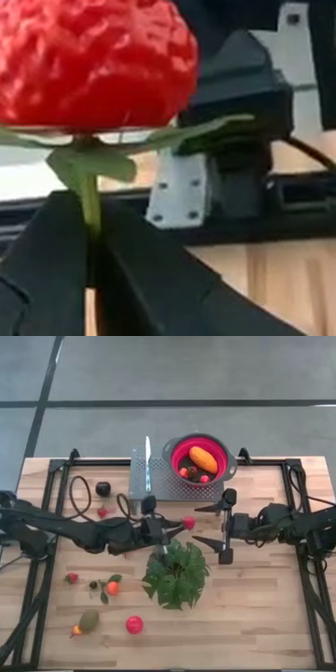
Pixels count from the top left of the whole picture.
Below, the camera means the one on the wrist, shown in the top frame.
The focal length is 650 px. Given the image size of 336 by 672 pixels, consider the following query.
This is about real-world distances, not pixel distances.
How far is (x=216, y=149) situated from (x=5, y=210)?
0.227m

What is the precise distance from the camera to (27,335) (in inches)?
2.44

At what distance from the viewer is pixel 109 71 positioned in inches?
3.27

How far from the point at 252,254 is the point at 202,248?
0.042m

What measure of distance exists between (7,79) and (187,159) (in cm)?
58.0

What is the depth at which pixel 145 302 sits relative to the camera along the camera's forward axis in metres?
0.072

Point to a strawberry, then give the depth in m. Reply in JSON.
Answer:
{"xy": [79, 19], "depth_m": 0.082}

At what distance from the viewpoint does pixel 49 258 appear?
0.263ft

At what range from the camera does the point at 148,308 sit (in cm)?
7.1

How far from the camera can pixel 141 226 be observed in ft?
0.309

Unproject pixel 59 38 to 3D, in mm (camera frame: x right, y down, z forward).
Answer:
(-14, -16, 82)

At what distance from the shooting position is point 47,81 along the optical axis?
83 millimetres

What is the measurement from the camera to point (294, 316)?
1.636ft

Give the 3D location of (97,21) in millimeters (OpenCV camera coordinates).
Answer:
(-9, -19, 82)
